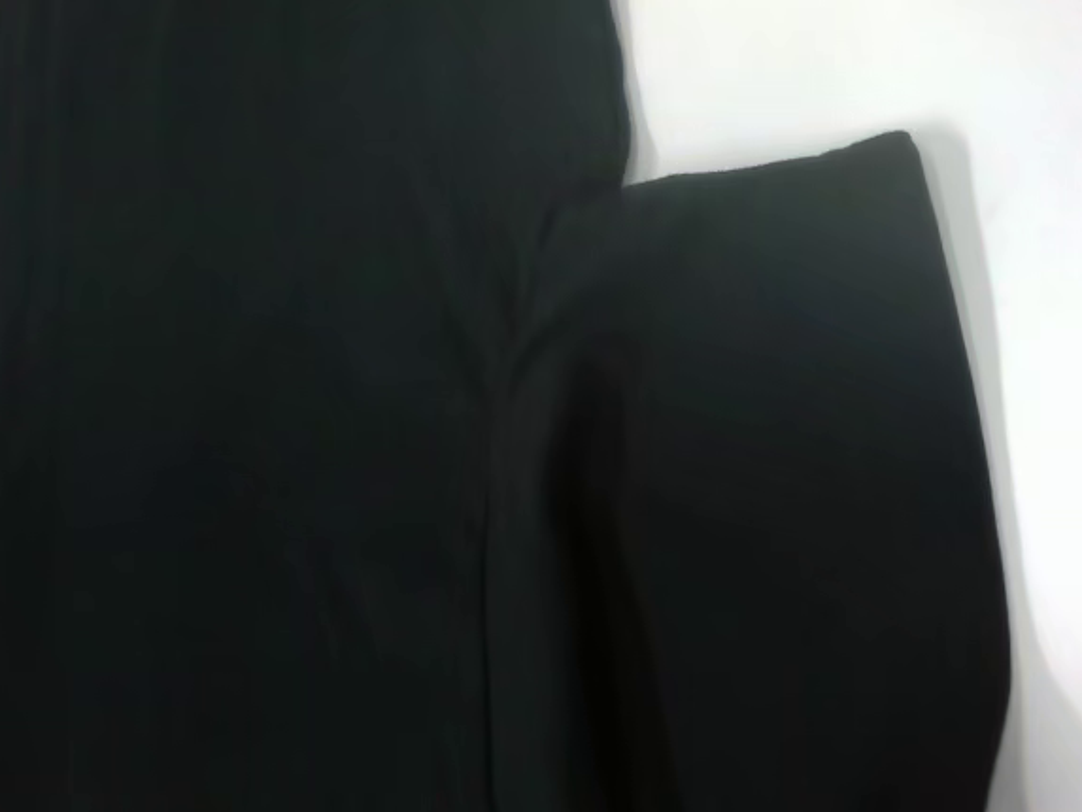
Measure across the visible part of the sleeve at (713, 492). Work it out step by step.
Real size ≈ 11.5 cm
Edges: (497, 492), (992, 492)
Size in pixels = 992 - 497 = 495 px
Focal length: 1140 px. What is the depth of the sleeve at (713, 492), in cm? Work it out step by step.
Depth = focal length × real size / size in pixels = 1140 × 11.5 / 495 = 26.5 cm
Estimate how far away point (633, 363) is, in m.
0.268
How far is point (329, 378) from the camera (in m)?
0.323
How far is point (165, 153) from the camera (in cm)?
39.3
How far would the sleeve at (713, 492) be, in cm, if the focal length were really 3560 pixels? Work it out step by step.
Depth = focal length × real size / size in pixels = 3560 × 11.5 / 495 = 82.7 cm
